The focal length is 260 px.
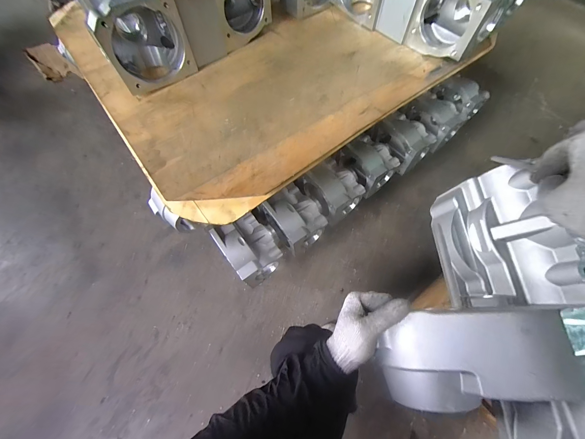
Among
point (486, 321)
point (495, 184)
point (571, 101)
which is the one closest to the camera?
point (486, 321)

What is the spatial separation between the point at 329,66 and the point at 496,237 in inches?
22.51

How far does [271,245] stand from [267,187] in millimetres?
237

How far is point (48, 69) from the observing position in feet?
3.721

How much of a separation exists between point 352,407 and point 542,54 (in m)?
1.973

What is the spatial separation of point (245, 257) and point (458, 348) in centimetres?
49.8

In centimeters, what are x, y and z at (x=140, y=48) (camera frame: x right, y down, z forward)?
(-37.7, -42.4, 63.3)

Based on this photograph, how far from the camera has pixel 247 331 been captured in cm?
88.1

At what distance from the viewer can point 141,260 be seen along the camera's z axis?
99.7 cm

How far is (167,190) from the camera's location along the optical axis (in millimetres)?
534

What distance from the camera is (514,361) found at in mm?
261

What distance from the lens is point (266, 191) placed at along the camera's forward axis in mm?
527

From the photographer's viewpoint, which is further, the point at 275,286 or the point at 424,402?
the point at 275,286

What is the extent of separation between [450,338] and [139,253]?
1.071m

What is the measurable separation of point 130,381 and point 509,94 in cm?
208.2

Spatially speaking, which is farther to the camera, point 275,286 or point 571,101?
point 571,101

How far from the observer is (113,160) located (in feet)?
3.623

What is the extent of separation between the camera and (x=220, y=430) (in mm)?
319

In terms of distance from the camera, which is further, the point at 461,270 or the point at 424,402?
the point at 461,270

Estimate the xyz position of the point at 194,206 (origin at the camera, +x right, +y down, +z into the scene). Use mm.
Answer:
(-208, -28, 545)

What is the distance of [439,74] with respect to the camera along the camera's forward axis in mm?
656

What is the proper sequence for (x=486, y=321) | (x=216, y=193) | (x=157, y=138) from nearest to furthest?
1. (x=486, y=321)
2. (x=216, y=193)
3. (x=157, y=138)

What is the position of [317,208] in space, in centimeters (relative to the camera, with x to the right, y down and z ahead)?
(7.6, -3.4, 77.1)
